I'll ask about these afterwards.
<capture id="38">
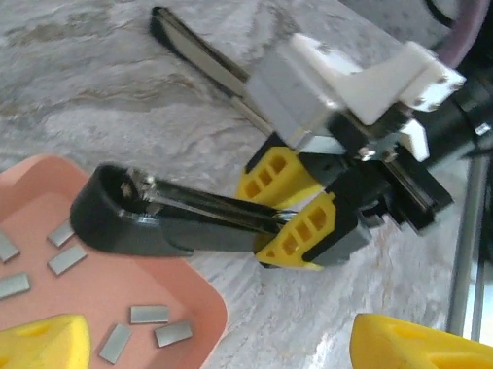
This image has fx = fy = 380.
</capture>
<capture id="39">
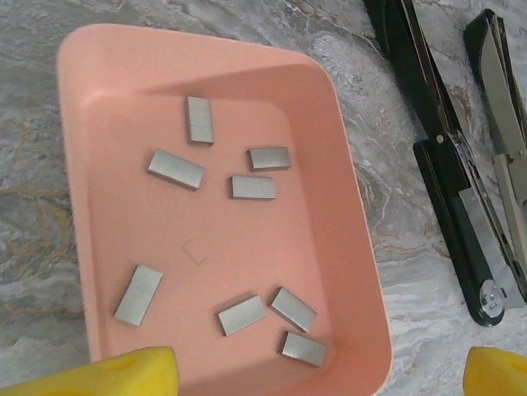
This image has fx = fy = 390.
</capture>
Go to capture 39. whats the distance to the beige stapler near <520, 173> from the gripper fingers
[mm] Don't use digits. three hundred eighteen millimetres
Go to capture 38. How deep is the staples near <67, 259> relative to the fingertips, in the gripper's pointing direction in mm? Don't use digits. one hundred fifty-seven millimetres
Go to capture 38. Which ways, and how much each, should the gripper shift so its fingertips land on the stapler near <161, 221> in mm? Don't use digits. left: twenty-two millimetres, up: zero millimetres, forward: fifty-six millimetres
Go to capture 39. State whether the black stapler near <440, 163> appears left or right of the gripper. right
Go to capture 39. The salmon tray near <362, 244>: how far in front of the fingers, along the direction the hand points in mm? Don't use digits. one hundred thirteen millimetres
